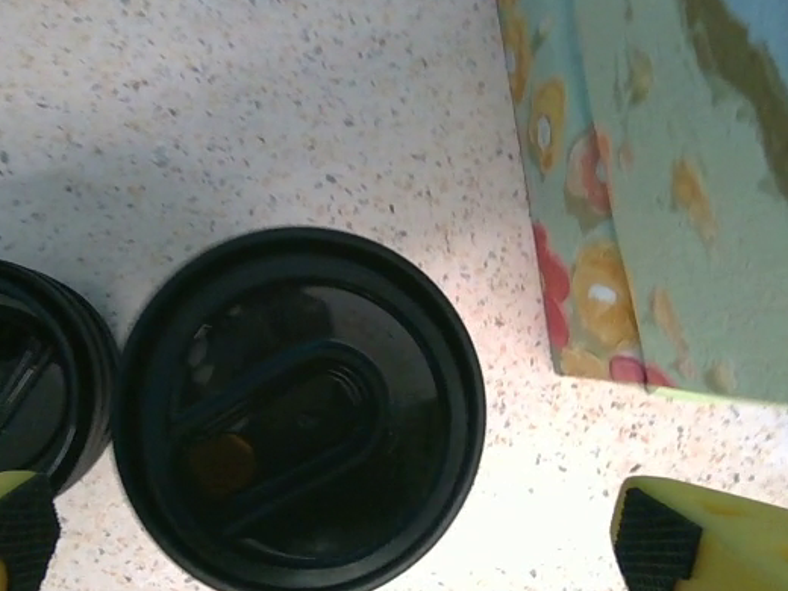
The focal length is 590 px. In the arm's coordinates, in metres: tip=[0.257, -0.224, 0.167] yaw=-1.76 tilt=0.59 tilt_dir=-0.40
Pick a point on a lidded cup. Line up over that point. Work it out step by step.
Lidded cup: pixel (299, 411)
Where the gripper would land: (306, 461)
Gap right in the picture ≈ -0.002 m
Gap up in the picture ≈ 0.012 m
Picture right, in the arm's axes = (cos(yaw), sin(yaw)) = (cos(-1.76), sin(-1.76)) = (-0.188, -0.982)
Picture up, in the arm's axes = (-sin(yaw), cos(yaw)) = (0.982, -0.188)
Move = gap right × picture right + gap up × picture up = -0.002 × (-0.188, -0.982) + 0.012 × (0.982, -0.188) = (0.012, 0.000) m
Goal = tip + move = (0.257, -0.224) + (0.012, 0.000) = (0.269, -0.224) m
Length of the move = √(0.012² + 0.000²) = 0.012 m
Lined up before moving (within 0.02 m)? 0.012 < 0.02, so yes
